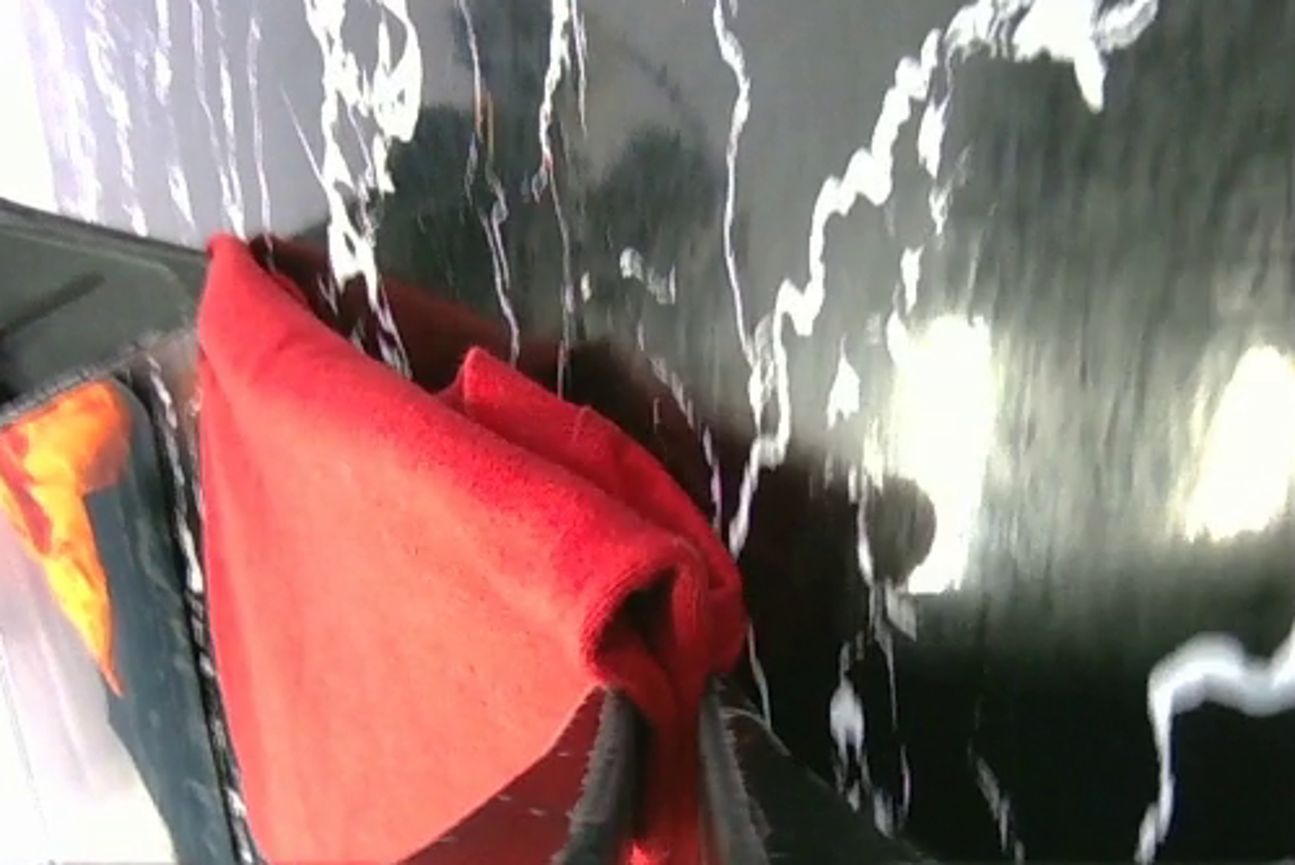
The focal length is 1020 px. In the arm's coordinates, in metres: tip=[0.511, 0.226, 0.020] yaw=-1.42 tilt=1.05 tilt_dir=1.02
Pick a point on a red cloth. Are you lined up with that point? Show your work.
Red cloth: pixel (434, 567)
Spot straight below the gripper: (709, 678)
Error right in the image: about -0.053 m
Error up in the image: about 0.009 m
Image right, in the arm's axes = (cos(yaw), sin(yaw)) = (cos(-1.42), sin(-1.42)) = (0.150, -0.989)
Image up, in the arm's axes = (-sin(yaw), cos(yaw)) = (0.989, 0.150)
Move = error right * image right + error up * image up = -0.053 * (0.150, -0.989) + 0.009 * (0.989, 0.150) = (0.001, 0.054) m
Goal = tip + move = (0.511, 0.226) + (0.001, 0.054) = (0.512, 0.280) m
Distance to move = sqrt(0.001^2 + 0.054^2) = 0.054 m
Lined up (within 0.02 m)? 0.054 >= 0.02, so no
